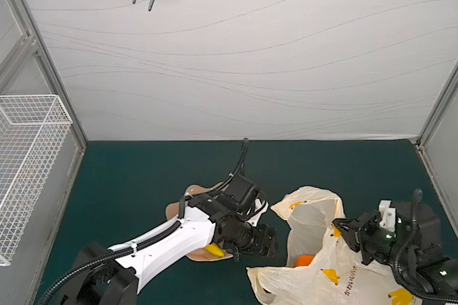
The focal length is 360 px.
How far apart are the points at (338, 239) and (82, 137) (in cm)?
93.0
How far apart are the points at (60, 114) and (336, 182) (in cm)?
82.2
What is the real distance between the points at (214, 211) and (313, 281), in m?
0.260
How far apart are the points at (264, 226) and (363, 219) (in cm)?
20.2
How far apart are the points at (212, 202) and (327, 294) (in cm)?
31.0
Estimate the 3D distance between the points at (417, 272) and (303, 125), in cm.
71.0
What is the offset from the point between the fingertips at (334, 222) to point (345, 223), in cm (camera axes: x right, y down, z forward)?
1.8, -0.2, -2.1
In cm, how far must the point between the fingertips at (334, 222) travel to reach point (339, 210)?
2.9
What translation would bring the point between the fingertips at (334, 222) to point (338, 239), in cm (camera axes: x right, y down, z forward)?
-0.2, 3.0, -3.8
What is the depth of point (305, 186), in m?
0.868
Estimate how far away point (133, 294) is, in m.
0.455
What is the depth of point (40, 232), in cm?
106.6
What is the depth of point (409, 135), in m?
1.287
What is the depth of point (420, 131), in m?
1.259
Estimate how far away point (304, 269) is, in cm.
72.2
